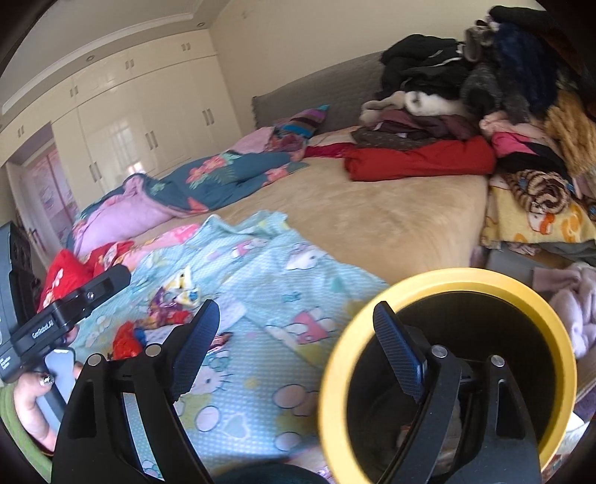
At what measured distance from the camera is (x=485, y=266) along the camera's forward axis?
0.521m

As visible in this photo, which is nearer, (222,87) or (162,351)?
(162,351)

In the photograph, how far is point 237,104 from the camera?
2551 millimetres

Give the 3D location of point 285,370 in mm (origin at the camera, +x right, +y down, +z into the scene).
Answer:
(-12, 139, 226)

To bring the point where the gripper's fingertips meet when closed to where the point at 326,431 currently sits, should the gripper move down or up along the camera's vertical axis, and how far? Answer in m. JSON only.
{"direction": "down", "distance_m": 0.099}

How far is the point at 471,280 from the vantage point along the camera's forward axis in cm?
20.1

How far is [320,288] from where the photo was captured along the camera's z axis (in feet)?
1.010

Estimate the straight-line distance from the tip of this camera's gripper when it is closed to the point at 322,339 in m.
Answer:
0.141

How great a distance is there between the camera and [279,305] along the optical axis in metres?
0.302

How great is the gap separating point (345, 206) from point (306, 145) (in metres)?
0.937

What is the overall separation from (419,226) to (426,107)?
20.28 inches

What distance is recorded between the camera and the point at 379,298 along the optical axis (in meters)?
0.215

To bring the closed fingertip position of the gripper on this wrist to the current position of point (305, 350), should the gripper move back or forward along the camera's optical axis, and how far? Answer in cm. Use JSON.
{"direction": "forward", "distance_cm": 10.9}

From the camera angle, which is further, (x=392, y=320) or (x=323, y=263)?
(x=323, y=263)

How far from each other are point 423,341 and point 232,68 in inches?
127.92

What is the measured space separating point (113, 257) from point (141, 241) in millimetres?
391

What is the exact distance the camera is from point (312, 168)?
1044 mm

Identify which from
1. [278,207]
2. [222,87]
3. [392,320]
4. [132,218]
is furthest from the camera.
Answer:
[222,87]

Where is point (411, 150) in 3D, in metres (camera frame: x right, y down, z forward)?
(0.361, -0.296, 0.615)

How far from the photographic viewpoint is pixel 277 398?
20.2cm

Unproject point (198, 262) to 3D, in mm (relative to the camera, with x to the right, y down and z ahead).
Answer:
(-212, 38, 464)

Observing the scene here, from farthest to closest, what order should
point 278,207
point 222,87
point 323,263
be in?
point 222,87 > point 278,207 > point 323,263

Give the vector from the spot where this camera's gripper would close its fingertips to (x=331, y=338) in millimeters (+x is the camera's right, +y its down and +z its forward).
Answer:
(39, 71, 117)

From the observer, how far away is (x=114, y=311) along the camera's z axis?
0.409 metres

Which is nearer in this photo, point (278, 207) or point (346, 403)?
point (346, 403)

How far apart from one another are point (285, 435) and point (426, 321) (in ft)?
0.671

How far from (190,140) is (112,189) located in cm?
115.9
